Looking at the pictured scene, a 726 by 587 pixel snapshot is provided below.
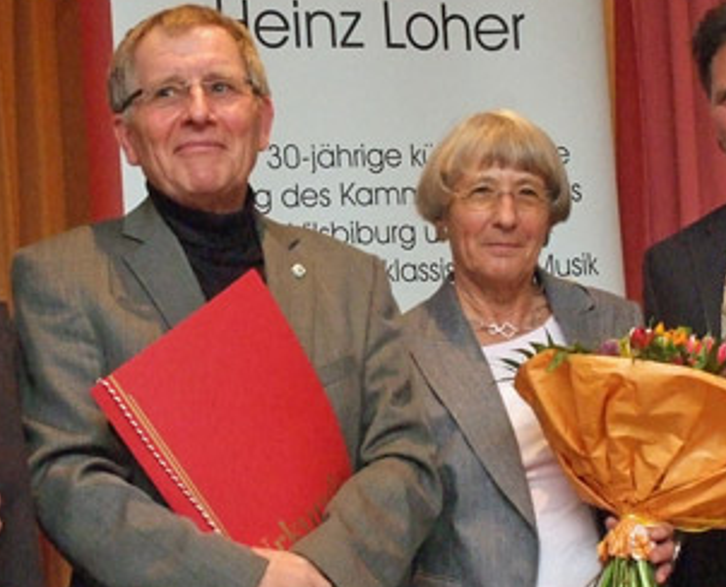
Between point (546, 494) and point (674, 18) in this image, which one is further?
point (674, 18)

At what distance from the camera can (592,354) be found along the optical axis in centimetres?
234

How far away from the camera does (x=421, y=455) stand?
2308 mm

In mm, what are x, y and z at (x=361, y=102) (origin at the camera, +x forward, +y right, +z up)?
(3804, -3, 421)

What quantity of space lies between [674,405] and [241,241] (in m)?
0.62

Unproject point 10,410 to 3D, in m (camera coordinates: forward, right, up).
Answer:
(2.03, -0.42, -0.14)

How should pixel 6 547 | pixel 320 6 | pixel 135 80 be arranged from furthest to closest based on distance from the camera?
1. pixel 320 6
2. pixel 135 80
3. pixel 6 547

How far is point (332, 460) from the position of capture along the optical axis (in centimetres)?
227

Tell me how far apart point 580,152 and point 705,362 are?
1.74 metres

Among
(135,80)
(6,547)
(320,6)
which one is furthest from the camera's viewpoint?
(320,6)

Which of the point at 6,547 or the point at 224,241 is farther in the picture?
the point at 224,241

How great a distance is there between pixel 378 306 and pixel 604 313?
1.46 ft

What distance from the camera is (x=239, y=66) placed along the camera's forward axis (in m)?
2.30

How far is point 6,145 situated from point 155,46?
16.3ft

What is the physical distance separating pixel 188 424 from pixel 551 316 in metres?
0.75

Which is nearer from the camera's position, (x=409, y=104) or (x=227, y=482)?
(x=227, y=482)

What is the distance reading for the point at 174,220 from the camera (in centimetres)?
232

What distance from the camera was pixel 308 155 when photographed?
374cm

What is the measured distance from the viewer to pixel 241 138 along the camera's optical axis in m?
2.28

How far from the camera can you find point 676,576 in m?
2.76

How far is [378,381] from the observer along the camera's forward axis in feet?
7.75

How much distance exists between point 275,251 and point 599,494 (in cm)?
56

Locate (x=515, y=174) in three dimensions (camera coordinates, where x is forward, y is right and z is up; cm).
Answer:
(259, 23, 18)
